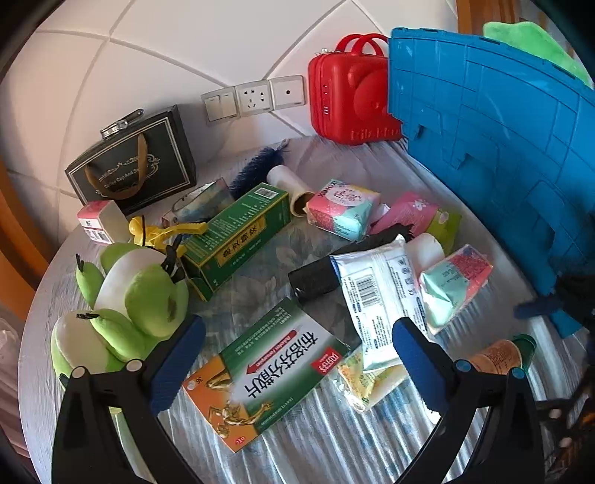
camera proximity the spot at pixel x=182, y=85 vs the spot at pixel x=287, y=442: The spot at pixel x=287, y=442
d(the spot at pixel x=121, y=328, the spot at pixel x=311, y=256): 0.22 m
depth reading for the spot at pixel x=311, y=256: 0.29 m
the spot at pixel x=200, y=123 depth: 0.44 m
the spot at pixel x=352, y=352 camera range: 0.20 m
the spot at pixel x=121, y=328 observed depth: 0.13 m
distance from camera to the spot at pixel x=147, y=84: 0.32 m
